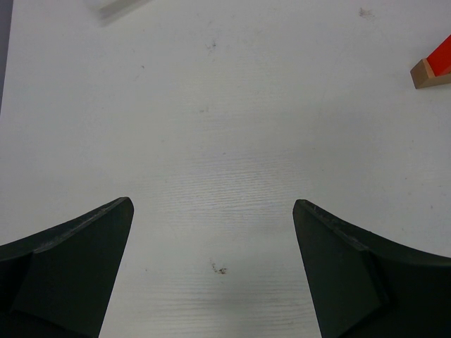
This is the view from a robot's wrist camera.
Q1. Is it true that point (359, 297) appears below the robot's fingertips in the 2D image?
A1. yes

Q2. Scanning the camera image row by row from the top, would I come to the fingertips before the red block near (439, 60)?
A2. no

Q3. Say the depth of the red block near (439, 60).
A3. around 282 millimeters

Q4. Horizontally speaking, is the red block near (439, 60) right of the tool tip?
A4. yes

